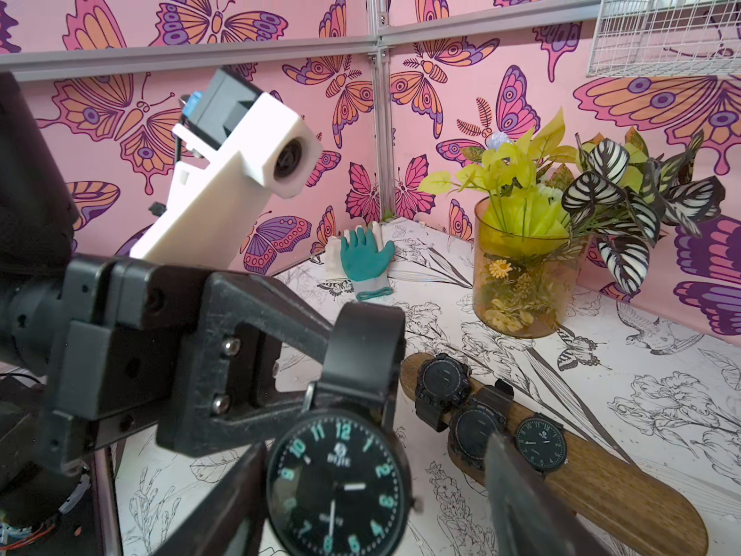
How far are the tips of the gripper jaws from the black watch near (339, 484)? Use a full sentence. The distance from the fingertips to the black watch near (339, 484) is 2.3 centimetres.
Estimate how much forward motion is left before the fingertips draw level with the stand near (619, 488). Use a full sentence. Looking down the gripper's axis, the fingertips are behind the stand near (619, 488) by 9.0 centimetres.
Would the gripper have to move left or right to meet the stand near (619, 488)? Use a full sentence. For alignment with the stand near (619, 488), the direction of travel is right.
